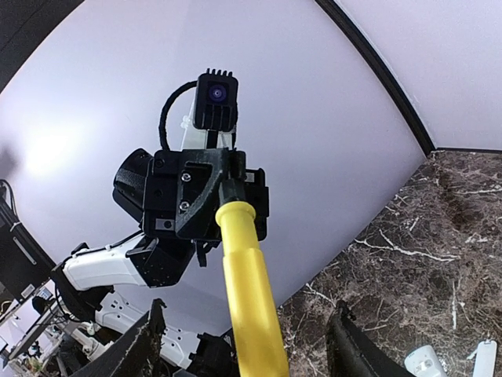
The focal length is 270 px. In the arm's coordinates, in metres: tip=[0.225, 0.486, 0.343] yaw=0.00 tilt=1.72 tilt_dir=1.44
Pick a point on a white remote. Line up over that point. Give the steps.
White remote: pixel (422, 363)
Where the gripper would land: (244, 325)
Gap right in the picture ≈ 0.044 m
Gap up in the picture ≈ 0.105 m, after correcting for the viewing angle (in raw pixels, the point is below the landing spot)
Picture right, in the arm's axes = (cos(yaw), sin(yaw)) = (cos(0.00), sin(0.00)) = (1.000, 0.000)
Picture up, in the arm's axes = (-sin(yaw), cos(yaw)) = (0.000, 1.000)
Move = gap right × picture right + gap up × picture up = 0.044 × (1.000, 0.000) + 0.105 × (0.000, 1.000) = (0.044, 0.105) m
Goal = tip + move = (0.225, 0.486) + (0.044, 0.105) = (0.269, 0.591) m
Length of the move = √(0.044² + 0.105²) = 0.114 m
Lined up to begin with (within 0.02 m)? 0.114 ≥ 0.02, so no
